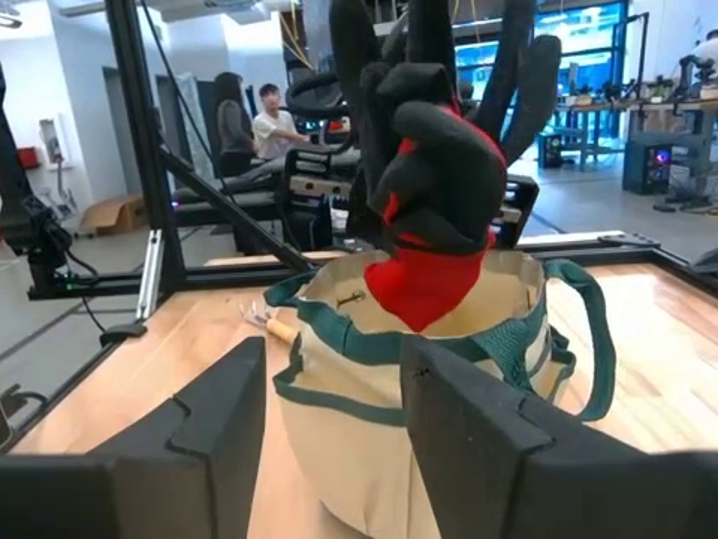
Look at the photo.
Measured from the fingertips, the bag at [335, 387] is 5.9 inches away.
